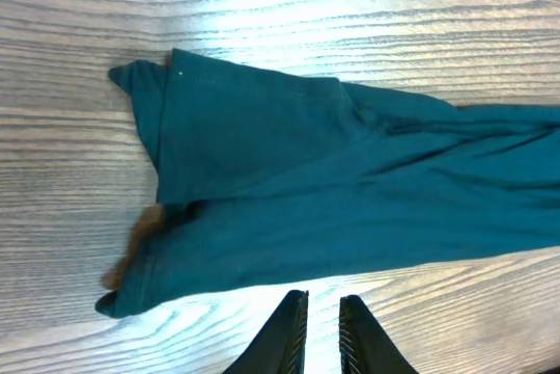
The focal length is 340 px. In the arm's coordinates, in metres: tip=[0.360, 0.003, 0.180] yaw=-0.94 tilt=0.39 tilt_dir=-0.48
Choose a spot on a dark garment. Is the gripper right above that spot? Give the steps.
Dark garment: at (332, 178)
Spot straight below the gripper: (244, 171)
Error right in the picture ≈ 0.071 m
Error up in the picture ≈ -0.012 m
Picture right, in the arm's axes = (cos(yaw), sin(yaw)) = (cos(-0.94), sin(-0.94)) = (0.590, -0.808)
Picture up, in the arm's axes = (-sin(yaw), cos(yaw)) = (0.808, 0.590)
Move = error right × picture right + error up × picture up = 0.071 × (0.590, -0.808) + (-0.012) × (0.808, 0.590) = (0.032, -0.064) m
Goal = tip + move = (0.360, 0.003) + (0.032, -0.064) = (0.392, -0.061) m
Length of the move = √(0.032² + (-0.064)²) = 0.072 m
Lined up (within 0.02 m)? 0.072 ≥ 0.02, so no
